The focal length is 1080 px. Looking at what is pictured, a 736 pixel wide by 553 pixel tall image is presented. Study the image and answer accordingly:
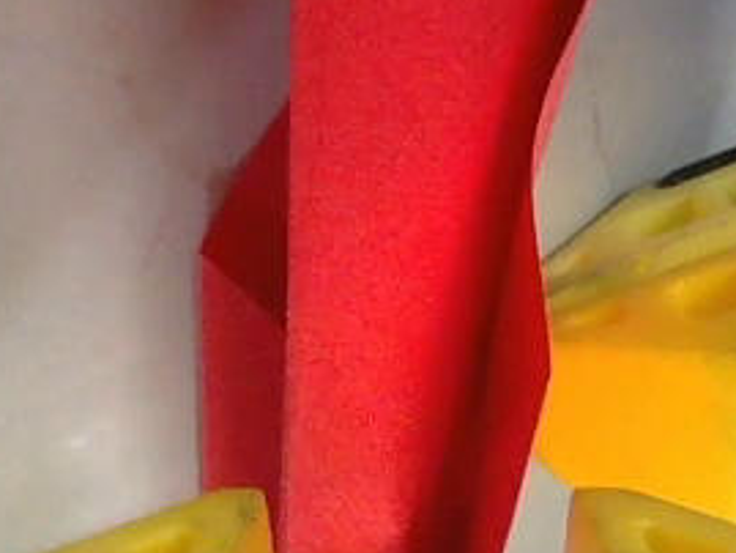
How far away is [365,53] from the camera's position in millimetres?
91

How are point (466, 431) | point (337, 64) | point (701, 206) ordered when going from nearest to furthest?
point (337, 64), point (466, 431), point (701, 206)

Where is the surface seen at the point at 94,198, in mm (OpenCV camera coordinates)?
(-25, -7, 98)

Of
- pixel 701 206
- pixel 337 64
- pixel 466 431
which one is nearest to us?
pixel 337 64

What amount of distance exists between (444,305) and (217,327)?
0.022 metres

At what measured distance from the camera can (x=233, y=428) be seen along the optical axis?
0.111 m

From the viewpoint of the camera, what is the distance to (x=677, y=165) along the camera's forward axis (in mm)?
176

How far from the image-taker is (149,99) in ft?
0.327

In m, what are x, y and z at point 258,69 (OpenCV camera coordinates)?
(-0.011, -0.021, 0.108)

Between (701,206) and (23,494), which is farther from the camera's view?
(701,206)

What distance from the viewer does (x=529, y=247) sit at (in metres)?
0.112

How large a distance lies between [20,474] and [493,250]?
49mm

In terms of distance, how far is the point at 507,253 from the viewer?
0.112 metres

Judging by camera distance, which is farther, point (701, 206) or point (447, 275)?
point (701, 206)

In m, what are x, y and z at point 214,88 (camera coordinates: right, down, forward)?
(-0.015, -0.018, 0.105)

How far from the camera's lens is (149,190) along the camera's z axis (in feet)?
0.334

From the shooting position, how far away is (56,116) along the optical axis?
0.093 m

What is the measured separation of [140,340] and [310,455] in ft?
0.064

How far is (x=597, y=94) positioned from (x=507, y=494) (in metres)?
0.066

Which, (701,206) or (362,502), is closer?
(362,502)

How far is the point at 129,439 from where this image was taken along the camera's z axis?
0.348 ft

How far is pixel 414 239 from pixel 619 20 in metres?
0.073

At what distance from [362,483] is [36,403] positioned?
0.101 ft
